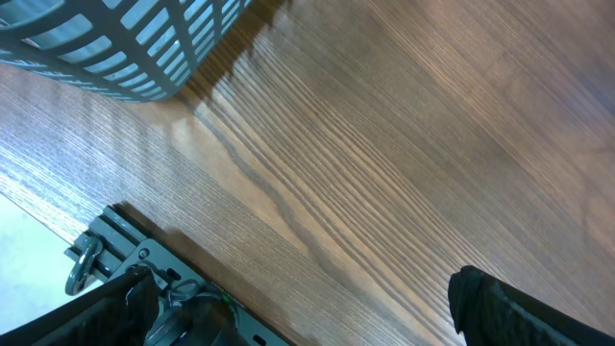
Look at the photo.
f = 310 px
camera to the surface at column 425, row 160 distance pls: approx. 38.8 cm
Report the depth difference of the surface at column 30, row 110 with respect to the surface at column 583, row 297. approx. -10.8 cm
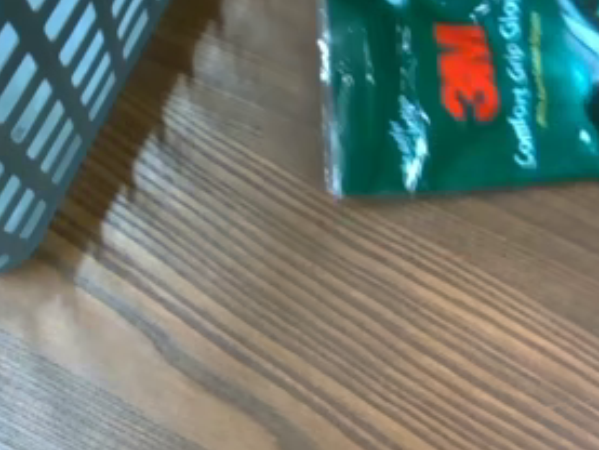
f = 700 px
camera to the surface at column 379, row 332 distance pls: approx. 37.2 cm
